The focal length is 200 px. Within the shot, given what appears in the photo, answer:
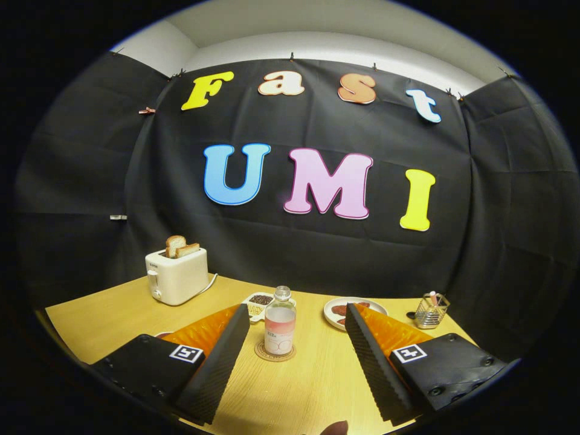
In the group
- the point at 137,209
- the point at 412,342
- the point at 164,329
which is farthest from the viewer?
the point at 137,209

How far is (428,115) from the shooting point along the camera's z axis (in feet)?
2.213

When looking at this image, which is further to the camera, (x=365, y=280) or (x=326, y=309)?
(x=365, y=280)

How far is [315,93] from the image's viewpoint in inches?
29.39

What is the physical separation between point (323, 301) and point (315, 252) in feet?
0.831

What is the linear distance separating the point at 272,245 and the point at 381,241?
0.444 m

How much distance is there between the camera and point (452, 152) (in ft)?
2.179

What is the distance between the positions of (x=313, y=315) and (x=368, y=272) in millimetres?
377

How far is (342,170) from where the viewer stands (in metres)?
0.744

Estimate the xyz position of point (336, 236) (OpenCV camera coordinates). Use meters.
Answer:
(0.180, 0.085, 0.755)

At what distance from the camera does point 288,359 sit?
290 mm

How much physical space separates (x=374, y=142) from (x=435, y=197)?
384mm

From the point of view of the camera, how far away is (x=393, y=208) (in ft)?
2.364

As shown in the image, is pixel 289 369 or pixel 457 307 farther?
pixel 457 307

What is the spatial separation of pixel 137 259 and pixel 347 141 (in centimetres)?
133.6

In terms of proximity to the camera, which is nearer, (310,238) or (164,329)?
(164,329)

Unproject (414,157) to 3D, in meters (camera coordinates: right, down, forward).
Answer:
(0.533, -0.304, 0.699)

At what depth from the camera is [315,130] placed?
75.4cm

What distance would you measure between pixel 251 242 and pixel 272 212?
0.171 metres

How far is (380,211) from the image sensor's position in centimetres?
72.8

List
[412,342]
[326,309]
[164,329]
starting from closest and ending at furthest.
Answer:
1. [412,342]
2. [164,329]
3. [326,309]

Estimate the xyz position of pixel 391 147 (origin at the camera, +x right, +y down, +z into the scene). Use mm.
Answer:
(422, -346, 713)

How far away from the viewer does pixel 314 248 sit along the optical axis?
769mm
